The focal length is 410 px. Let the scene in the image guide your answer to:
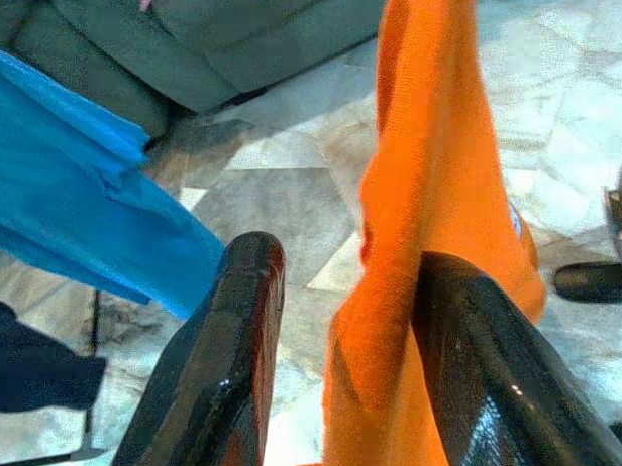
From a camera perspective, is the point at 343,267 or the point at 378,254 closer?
the point at 378,254

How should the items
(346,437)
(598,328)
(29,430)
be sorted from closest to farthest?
1. (346,437)
2. (598,328)
3. (29,430)

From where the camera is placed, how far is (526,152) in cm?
78.3

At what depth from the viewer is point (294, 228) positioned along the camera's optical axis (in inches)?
36.30

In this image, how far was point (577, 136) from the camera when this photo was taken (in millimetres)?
758

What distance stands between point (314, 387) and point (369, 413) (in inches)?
29.12

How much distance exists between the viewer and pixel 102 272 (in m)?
0.723

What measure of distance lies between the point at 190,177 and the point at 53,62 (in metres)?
0.403

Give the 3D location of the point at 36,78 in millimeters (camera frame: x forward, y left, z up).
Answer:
(486, 329, 186)

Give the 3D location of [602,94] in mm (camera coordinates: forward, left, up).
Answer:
(772, -564, 269)

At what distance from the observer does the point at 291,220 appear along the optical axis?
934 mm

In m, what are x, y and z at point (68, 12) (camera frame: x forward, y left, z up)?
(0.864, 0.518, 0.471)

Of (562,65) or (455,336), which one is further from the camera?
(562,65)

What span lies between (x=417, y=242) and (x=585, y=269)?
2.272ft

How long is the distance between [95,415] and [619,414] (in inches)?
40.59

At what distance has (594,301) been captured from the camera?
24.67 inches

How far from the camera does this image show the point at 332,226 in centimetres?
88.6

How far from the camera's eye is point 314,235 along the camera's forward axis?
2.938 feet

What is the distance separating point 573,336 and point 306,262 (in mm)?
500

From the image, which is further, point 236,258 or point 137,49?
point 137,49

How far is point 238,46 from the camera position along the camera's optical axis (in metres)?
0.950

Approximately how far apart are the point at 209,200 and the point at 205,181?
0.067m

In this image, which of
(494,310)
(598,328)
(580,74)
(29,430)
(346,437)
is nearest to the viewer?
(494,310)
